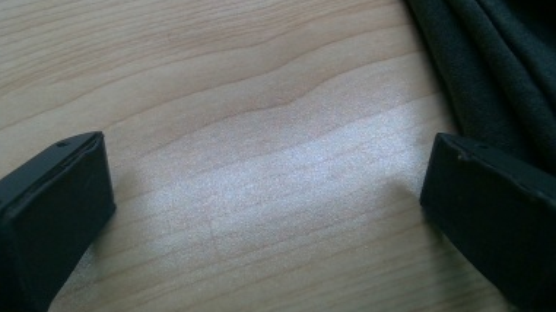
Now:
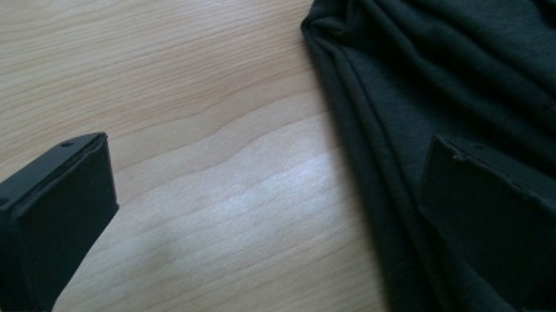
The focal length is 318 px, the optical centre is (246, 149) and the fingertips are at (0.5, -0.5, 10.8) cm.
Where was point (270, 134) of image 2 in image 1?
[351, 73]
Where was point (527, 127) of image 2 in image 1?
out of view
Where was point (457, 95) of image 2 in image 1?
out of view
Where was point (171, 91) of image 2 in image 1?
[228, 16]
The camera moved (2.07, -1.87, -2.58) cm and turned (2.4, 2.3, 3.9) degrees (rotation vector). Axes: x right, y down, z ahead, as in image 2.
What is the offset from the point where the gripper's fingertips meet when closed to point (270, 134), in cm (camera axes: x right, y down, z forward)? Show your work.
Match in image 1: (351, 73)
Lens distortion: small
Corrected for the turn = (351, 73) rotated by (-2.4, -2.3, -3.9) degrees = (331, 81)
Shift in x = 331 - 270 = 61 px
Pixels from centre = 331 - 246 = 85 px
Depth = (focal length * move right - pixels from centre * move ahead) / shift = (318 * 2.07 - 85 * (-2.58)) / 61 = (658.26 - (-219.3)) / 61 = 877.56 / 61 = 14.4 cm
Right of the camera = (x - centre x) * depth / focal length = (270 - 246) * 14.4 / 318 = 1.1 cm
Down from the camera = (y - centre y) * depth / focal length = (134 - 149) * 14.4 / 318 = -0.7 cm
From the fingertips = (right, down, depth) - fingertips = (1.1, -0.7, 14.4) - (0.5, -0.5, 10.8) = (0.6, -0.2, 3.6) cm
Is that point where the fingertips would close? no
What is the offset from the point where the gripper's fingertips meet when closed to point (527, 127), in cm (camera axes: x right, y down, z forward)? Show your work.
Match in image 1: out of view, so can't triangulate
Estimated depth ≈ 11.4 cm
Right of the camera = (x - centre x) * depth / focal length = (527 - 246) * 11.4 / 318 = 10.1 cm
Down from the camera = (y - centre y) * depth / focal length = (127 - 149) * 11.4 / 318 = -0.8 cm
From the fingertips = (right, down, depth) - fingertips = (10.1, -0.8, 11.4) - (0.5, -0.5, 10.8) = (9.6, -0.3, 0.6) cm
Is that point where the fingertips would close? no
